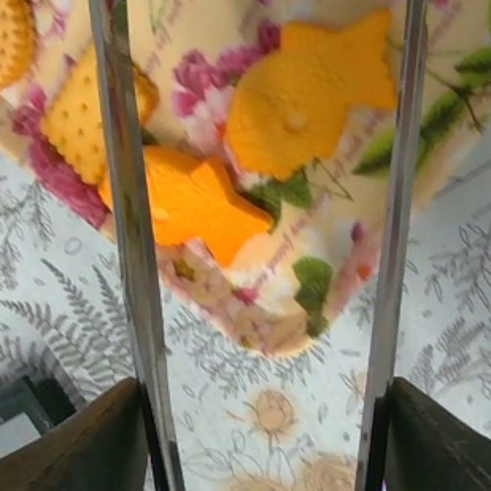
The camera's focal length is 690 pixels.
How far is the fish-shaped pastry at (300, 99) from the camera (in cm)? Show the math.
Physical span ≈ 5.0 cm
Endpoints: (230, 110), (393, 85)
Span in the image = √((393 - 230)² + (110 - 85)²) = 165 px
Distance from the camera = focal length × physical span / span in the image = 690 × 5.0 / 165 = 20.9 cm
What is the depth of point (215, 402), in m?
0.29
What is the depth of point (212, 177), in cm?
22.9
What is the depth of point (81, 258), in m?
0.29
